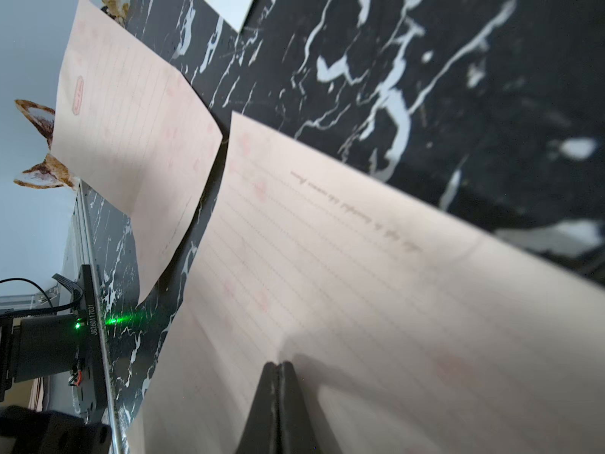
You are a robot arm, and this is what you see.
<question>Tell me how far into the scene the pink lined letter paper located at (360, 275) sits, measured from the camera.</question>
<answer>I'd say 8.2cm.</answer>
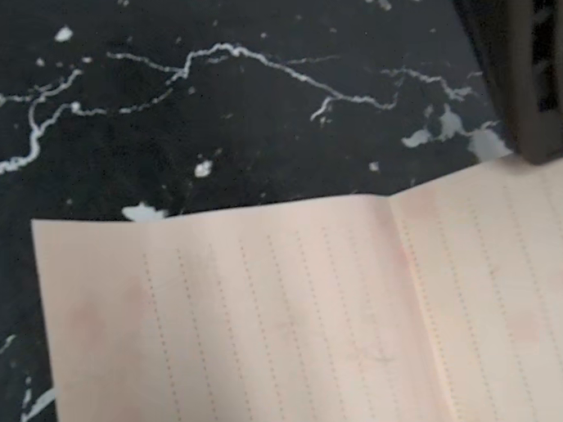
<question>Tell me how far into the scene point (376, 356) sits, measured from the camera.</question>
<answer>I'd say 14.7cm.</answer>
